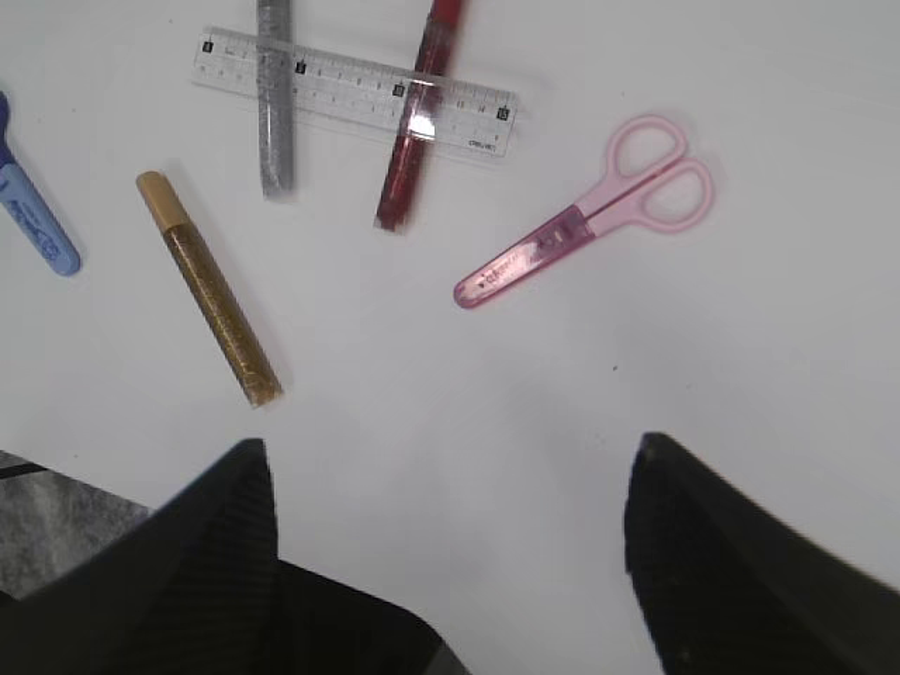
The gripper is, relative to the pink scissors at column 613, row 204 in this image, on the left.
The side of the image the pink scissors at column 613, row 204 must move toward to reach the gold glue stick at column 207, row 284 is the left.
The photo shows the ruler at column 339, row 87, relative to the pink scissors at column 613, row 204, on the left.
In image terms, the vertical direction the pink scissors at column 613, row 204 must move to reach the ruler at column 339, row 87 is up.
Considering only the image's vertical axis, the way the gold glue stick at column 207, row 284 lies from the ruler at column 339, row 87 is down.
